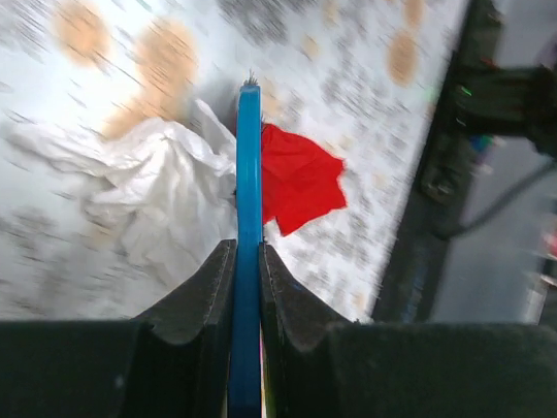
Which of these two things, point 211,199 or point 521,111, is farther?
point 521,111

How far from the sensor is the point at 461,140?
40.3 centimetres

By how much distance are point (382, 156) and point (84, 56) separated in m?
0.230

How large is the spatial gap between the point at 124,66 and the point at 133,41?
0.012m

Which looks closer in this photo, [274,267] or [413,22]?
[274,267]

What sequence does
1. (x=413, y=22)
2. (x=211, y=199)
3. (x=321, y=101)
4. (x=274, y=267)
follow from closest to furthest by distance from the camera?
(x=274, y=267), (x=211, y=199), (x=321, y=101), (x=413, y=22)

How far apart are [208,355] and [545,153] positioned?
371 millimetres

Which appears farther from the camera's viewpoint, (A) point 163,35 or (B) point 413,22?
(B) point 413,22

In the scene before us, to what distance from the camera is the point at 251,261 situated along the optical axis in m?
0.121

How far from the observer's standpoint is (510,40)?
457mm

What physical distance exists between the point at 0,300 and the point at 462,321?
0.504m

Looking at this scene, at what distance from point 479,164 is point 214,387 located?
0.462 meters

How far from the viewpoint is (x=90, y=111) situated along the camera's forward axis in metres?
0.164

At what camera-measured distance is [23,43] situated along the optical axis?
0.143 meters

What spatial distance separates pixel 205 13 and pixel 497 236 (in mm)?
496

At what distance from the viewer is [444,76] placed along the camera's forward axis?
369 millimetres

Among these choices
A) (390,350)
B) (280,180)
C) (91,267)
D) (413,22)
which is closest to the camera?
(390,350)

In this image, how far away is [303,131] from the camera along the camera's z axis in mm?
256

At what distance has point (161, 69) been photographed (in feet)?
0.599

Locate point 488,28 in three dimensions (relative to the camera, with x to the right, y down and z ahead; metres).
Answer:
(0.203, -0.175, 0.401)

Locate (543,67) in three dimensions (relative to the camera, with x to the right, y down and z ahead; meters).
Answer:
(0.218, -0.117, 0.344)

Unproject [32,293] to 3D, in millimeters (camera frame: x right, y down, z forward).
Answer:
(-102, 35, 161)

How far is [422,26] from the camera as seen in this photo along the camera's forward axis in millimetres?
330
